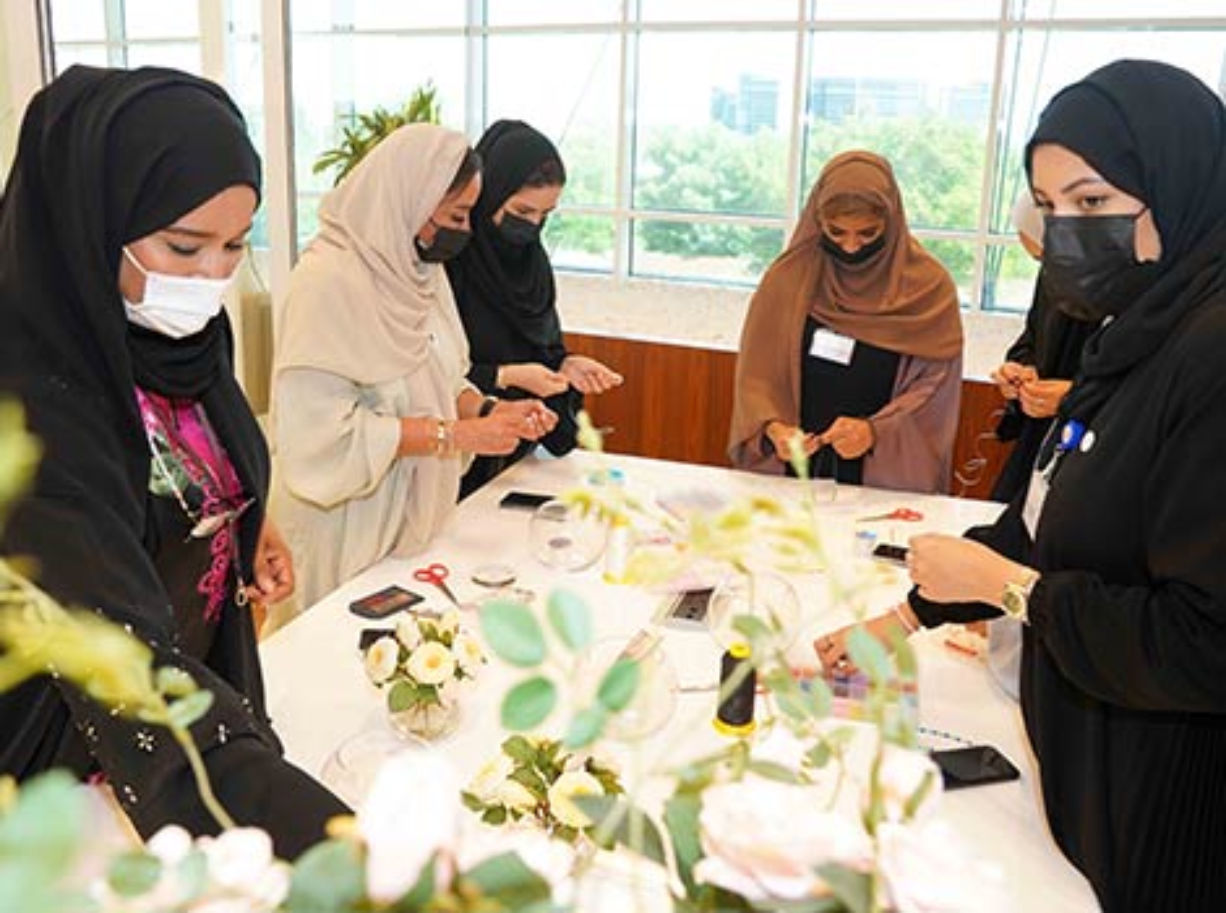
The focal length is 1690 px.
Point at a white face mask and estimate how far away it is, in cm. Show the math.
Position in the image: (176, 301)
Edges: (123, 301), (220, 303)
Span in pixels = sqrt((220 - 123)^2 + (303 - 301)^2) = 97 px
Actual span ≈ 11.8 cm
Distance from the camera = focal length * actual span / span in pixels = 1690 * 11.8 / 97 = 205.6 cm
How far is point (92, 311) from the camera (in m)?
1.919
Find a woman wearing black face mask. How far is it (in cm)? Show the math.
Position in the image: (382, 366)
Edges: (350, 575), (413, 126)
Span in pixels = sqrt((413 - 350)^2 + (575 - 126)^2) = 453 px
Actual span ≈ 78.8 cm
Distance from the camera = focal length * actual span / span in pixels = 1690 * 78.8 / 453 = 294.0 cm
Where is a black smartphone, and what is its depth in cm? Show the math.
Position in the image: (974, 765)
Edges: (937, 765), (1016, 768)
Span in pixels = sqrt((1016 - 937)^2 + (768 - 765)^2) = 79 px
Actual span ≈ 10.2 cm
Distance from the camera = focal length * actual span / span in pixels = 1690 * 10.2 / 79 = 218.2 cm
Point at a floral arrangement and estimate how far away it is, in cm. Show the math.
Position in the image: (541, 786)
Edges: (468, 786), (622, 786)
Span in pixels = 622 - 468 = 154 px
Actual span ≈ 16.7 cm
Distance from the camera = focal length * actual span / span in pixels = 1690 * 16.7 / 154 = 183.3 cm
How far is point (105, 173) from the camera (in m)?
1.942
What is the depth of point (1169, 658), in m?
1.962
